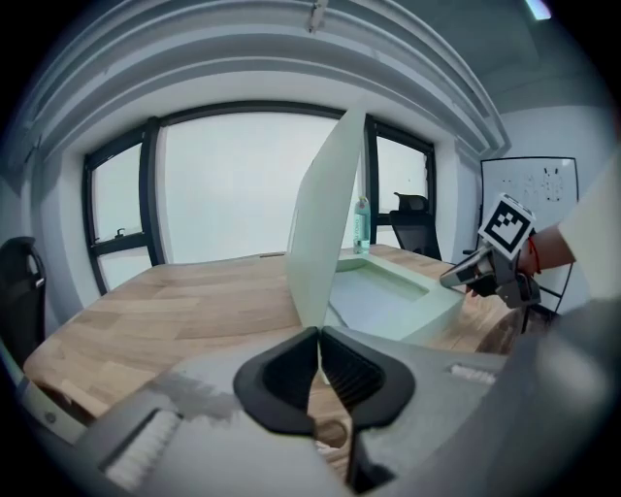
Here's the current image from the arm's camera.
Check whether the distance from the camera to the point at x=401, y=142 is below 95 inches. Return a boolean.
true
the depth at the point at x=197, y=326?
8.5 inches
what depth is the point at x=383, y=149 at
40.6 inches
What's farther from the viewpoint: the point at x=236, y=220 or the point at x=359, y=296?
the point at x=236, y=220
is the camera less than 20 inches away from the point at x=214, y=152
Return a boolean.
false
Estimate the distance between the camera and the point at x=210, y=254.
36.6 inches
